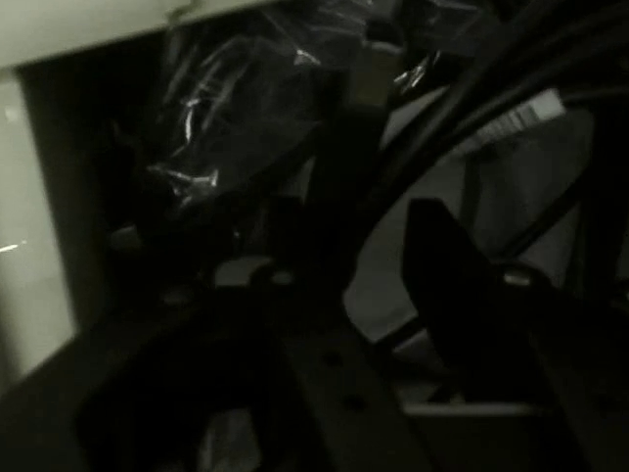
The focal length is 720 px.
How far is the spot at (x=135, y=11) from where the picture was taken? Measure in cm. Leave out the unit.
13.3
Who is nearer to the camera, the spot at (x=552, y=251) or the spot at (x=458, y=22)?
spot at (x=458, y=22)
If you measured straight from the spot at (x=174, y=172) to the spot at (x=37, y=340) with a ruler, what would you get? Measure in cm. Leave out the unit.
6.0
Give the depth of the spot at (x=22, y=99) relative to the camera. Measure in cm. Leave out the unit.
13.4
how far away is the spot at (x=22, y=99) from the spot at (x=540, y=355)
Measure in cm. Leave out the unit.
10.2
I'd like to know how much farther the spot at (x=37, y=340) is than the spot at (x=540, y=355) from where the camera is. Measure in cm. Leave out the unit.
3.1
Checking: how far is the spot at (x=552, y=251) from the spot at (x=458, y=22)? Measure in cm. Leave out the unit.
15.5
